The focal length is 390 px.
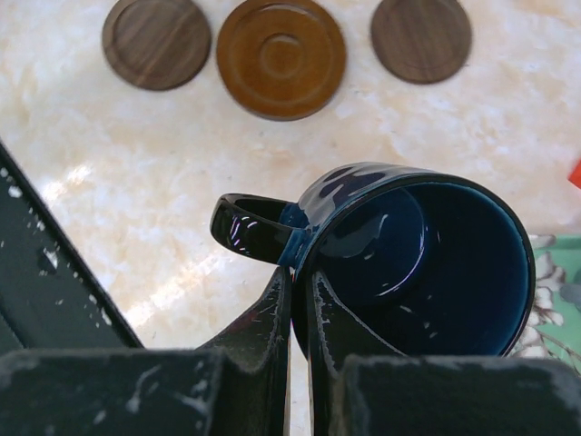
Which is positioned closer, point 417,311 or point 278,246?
point 278,246

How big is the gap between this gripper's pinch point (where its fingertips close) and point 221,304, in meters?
0.188

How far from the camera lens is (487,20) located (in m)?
0.341

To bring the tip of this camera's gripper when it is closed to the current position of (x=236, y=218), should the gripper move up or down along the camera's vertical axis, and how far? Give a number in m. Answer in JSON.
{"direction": "up", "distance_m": 0.021}

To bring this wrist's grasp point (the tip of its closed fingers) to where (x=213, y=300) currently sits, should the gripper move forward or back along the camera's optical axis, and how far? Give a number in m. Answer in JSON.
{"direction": "forward", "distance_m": 0.172}

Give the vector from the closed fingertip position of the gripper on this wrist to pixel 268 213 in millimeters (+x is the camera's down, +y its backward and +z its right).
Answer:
(-23, -9, -13)

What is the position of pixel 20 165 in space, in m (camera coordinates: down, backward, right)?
(-0.043, -0.331, -0.220)

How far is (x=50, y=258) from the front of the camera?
12.70 inches

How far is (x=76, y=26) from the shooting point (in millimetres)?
341

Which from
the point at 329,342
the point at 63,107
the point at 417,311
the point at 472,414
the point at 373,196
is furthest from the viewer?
the point at 63,107

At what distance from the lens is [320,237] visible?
0.125m

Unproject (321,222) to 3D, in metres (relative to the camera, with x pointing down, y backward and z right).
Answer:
(0.001, -0.130, 0.011)

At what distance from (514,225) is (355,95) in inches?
9.03

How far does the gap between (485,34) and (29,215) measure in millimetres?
417

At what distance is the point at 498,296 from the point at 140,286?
26.8 centimetres

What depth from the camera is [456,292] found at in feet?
0.543

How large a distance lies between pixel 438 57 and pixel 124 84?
26.7 centimetres

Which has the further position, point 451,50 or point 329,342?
point 451,50

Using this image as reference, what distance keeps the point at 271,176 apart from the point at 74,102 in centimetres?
17.5

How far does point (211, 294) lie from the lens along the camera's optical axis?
321 millimetres

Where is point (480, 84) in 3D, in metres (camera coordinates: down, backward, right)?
(-0.117, -0.335, 0.168)

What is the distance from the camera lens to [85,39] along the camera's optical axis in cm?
34.0

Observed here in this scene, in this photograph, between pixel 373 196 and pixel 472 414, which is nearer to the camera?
pixel 472 414

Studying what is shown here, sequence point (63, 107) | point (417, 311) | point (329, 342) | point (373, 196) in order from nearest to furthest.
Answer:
point (329, 342)
point (373, 196)
point (417, 311)
point (63, 107)

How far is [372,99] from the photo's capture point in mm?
335

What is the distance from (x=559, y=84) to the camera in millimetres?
335
